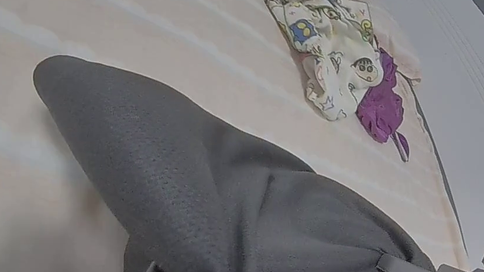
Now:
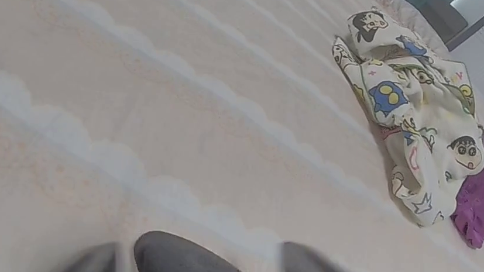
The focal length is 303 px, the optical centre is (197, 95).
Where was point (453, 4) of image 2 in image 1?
out of view
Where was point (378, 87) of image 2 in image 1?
[296, 24]
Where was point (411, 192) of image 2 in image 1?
[318, 95]
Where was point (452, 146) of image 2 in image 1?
[354, 65]
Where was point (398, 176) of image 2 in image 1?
[310, 86]
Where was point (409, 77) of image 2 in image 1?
[321, 15]
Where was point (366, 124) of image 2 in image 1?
[288, 50]
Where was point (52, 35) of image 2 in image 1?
[92, 14]
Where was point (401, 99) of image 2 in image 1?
[311, 32]
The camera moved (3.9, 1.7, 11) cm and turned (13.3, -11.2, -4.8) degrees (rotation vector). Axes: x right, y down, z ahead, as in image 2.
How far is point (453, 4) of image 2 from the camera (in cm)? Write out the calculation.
Same point in image 1: out of view, so can't triangulate
Estimated depth ≈ 127.5 cm
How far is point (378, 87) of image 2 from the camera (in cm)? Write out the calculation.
Same point in image 1: (296, 24)
Lens distortion: too large to triangulate
Estimated depth ≈ 29.7 cm
